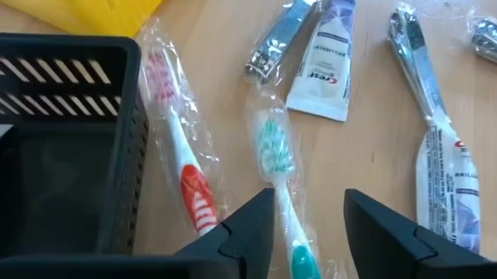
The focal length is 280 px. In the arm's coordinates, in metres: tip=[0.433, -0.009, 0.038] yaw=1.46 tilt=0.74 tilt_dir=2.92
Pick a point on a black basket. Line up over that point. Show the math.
Black basket: at (61, 140)
Where the gripper would land: (295, 216)
Error right in the picture: about -0.125 m
Error up in the picture: about 0.038 m
Picture right, in the arm's axes = (cos(yaw), sin(yaw)) = (cos(1.46), sin(1.46)) = (0.111, 0.994)
Picture up, in the arm's axes = (-sin(yaw), cos(yaw)) = (-0.994, 0.111)
Move = error right * picture right + error up * picture up = -0.125 * (0.111, 0.994) + 0.038 * (-0.994, 0.111) = (-0.052, -0.120) m
Target = tip + move = (0.433, -0.009) + (-0.052, -0.120) = (0.381, -0.129) m
Length of the move = sqrt((-0.052)^2 + (-0.120)^2) = 0.131 m
Lined up already (within 0.02 m)? 0.131 >= 0.02, so no
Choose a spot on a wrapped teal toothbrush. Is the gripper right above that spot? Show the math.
Wrapped teal toothbrush: at (282, 170)
Where the gripper would land: (295, 216)
Error right in the picture: about -0.007 m
Error up in the picture: about 0.021 m
Picture right, in the arm's axes = (cos(yaw), sin(yaw)) = (cos(1.46), sin(1.46)) = (0.111, 0.994)
Picture up, in the arm's axes = (-sin(yaw), cos(yaw)) = (-0.994, 0.111)
Move = error right * picture right + error up * picture up = -0.007 * (0.111, 0.994) + 0.021 * (-0.994, 0.111) = (-0.022, -0.005) m
Target = tip + move = (0.433, -0.009) + (-0.022, -0.005) = (0.411, -0.014) m
Length of the move = sqrt((-0.022)^2 + (-0.005)^2) = 0.023 m
Lined up (within 0.02 m)? 0.023 >= 0.02, so no
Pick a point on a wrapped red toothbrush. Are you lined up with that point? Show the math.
Wrapped red toothbrush: at (182, 156)
Where the gripper would land: (295, 216)
Error right in the picture: about -0.059 m
Error up in the picture: about 0.029 m
Picture right, in the arm's axes = (cos(yaw), sin(yaw)) = (cos(1.46), sin(1.46)) = (0.111, 0.994)
Picture up, in the arm's axes = (-sin(yaw), cos(yaw)) = (-0.994, 0.111)
Move = error right * picture right + error up * picture up = -0.059 * (0.111, 0.994) + 0.029 * (-0.994, 0.111) = (-0.035, -0.055) m
Target = tip + move = (0.433, -0.009) + (-0.035, -0.055) = (0.398, -0.064) m
Length of the move = sqrt((-0.035)^2 + (-0.055)^2) = 0.065 m
Lined up (within 0.02 m)? 0.065 >= 0.02, so no
